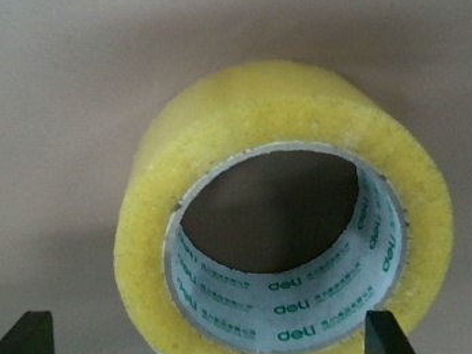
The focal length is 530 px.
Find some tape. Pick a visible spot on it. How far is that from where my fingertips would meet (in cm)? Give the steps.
Where the fingertips would meet: at (210, 322), depth ≈ 16.4 cm
Tape: at (280, 331), depth ≈ 18.3 cm
Forward = object depth - fingertip depth = 18.3 - 16.4 = 1.9 cm
Right of the fingertips ≈ 2.3 cm
Down from the fingertips ≈ 1.0 cm
Total distance = sqrt(forward^2 + right^2 + down^2) = sqrt(1.9^2 + 2.3^2 + 1.0^2) = 3.1 cm
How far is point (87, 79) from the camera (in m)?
0.190
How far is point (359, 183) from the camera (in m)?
0.204
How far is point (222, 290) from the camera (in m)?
0.197
